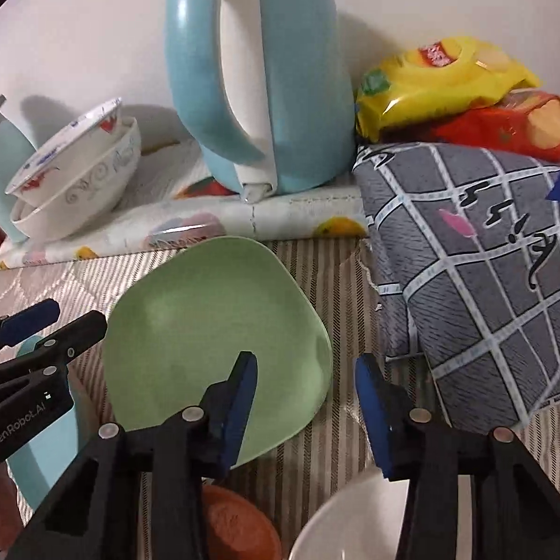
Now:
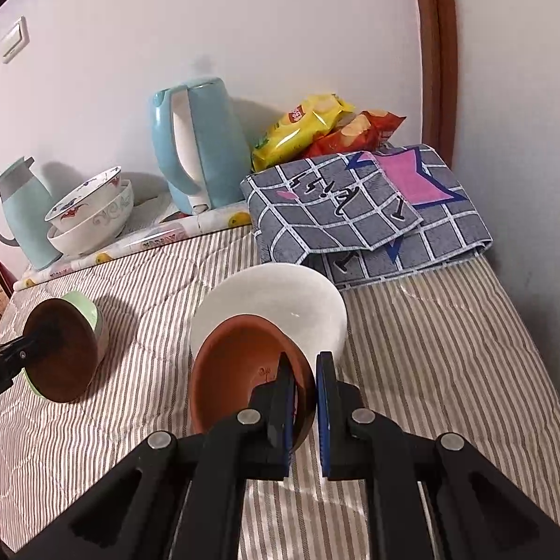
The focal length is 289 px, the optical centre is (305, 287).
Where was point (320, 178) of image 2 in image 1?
[509, 201]
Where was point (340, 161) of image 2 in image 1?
[540, 180]
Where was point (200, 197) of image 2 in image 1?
[260, 170]
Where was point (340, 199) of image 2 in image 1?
[534, 254]
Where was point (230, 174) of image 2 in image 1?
[321, 137]
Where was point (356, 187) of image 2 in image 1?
[554, 236]
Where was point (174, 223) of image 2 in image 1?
[207, 213]
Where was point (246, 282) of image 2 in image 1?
hidden
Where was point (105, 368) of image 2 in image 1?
hidden
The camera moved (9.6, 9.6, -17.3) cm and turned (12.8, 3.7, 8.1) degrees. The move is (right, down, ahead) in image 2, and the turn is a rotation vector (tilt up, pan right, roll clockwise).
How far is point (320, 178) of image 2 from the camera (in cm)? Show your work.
Match in image 1: (509, 201)
Lens distortion: too large to triangulate
Depth by eye ≈ 33.6 cm
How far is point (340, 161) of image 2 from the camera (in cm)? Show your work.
Match in image 1: (540, 180)
Lens distortion: too large to triangulate
Depth by eye ≈ 33.1 cm
